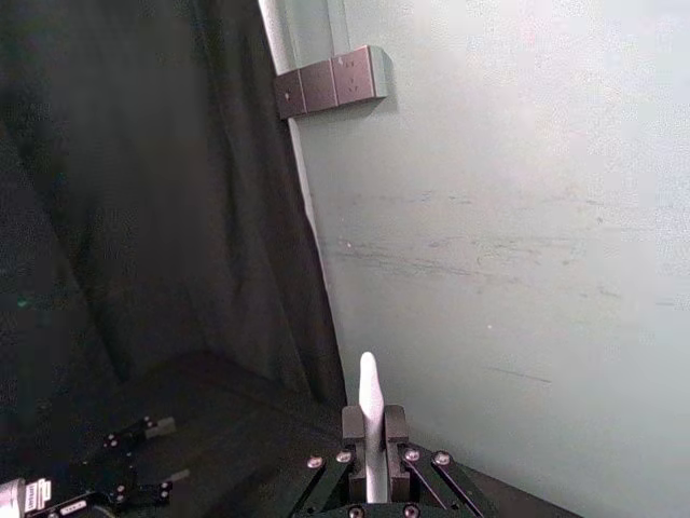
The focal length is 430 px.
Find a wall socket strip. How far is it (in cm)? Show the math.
Position in the image: (329, 81)
Opposite edges: (327, 60), (337, 107)
Apparent span = √((337 - 327)² + (107 - 60)²) = 48 px
Actual span ≈ 8.5 cm
Distance from the camera = focal length × actual span / apparent span = 430 × 8.5 / 48 = 76.1 cm
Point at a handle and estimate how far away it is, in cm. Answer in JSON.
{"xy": [372, 433], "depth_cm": 14.8}
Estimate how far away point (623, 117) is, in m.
0.560
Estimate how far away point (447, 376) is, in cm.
89.4
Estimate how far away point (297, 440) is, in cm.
63.0
